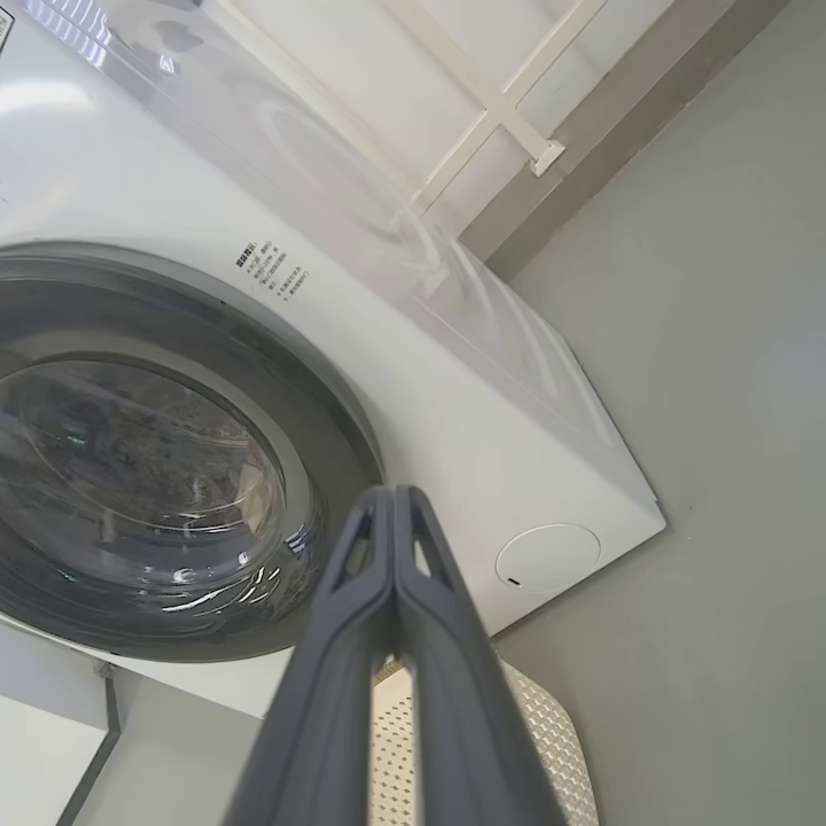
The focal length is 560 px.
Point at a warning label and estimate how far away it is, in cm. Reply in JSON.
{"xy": [265, 262], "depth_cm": 37.6}
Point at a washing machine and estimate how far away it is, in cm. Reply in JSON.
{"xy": [102, 328], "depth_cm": 37.7}
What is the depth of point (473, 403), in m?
0.441
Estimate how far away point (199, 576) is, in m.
0.596
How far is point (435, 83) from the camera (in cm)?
101.4
